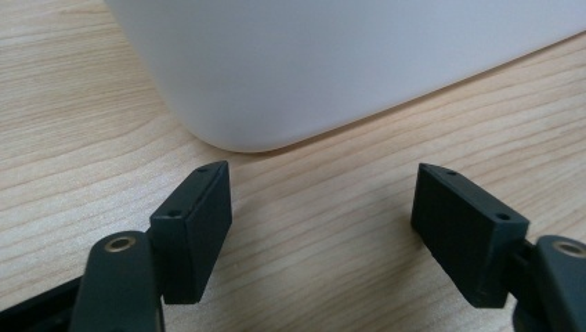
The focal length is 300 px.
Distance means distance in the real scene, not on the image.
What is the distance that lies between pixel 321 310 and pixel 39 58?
0.17 meters

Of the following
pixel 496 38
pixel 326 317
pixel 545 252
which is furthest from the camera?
pixel 496 38

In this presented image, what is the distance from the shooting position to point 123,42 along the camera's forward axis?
15.2 centimetres

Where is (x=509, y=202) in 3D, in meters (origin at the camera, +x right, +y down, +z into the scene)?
(0.081, 0.014, 0.111)

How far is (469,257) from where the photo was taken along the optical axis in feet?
0.21

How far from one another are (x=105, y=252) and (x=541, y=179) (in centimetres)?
14.6

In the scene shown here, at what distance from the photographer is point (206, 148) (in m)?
0.12

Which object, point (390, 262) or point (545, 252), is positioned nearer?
point (545, 252)

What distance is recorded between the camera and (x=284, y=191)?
11.3 cm

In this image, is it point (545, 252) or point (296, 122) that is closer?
point (545, 252)

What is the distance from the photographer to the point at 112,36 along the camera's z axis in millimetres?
154

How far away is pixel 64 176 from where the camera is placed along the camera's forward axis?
0.11 metres

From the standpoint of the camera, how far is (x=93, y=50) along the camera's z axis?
0.15m

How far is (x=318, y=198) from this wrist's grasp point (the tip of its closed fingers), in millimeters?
5

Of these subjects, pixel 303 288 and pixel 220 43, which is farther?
pixel 303 288

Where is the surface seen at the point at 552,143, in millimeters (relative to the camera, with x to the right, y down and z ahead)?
(108, -10, 124)

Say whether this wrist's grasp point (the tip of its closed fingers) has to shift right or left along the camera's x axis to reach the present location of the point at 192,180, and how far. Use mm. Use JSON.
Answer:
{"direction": "left", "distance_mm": 37}

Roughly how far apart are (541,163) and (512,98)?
0.112 ft

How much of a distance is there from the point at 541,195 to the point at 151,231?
13.3 centimetres

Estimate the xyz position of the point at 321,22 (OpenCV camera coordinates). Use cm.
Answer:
(0.7, -3.4, 7.1)

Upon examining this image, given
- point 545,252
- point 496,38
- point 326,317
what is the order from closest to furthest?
point 545,252 → point 326,317 → point 496,38

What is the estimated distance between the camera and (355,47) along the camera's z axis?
8.3 cm

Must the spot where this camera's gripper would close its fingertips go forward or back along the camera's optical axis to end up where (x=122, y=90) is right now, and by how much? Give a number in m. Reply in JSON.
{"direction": "forward", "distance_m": 0.023}

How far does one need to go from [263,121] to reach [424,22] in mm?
56

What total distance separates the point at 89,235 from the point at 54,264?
0.01m

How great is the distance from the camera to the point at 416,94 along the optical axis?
0.395ft

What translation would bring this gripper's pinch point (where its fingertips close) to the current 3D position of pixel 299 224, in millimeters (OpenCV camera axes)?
(-7, 13, -7)
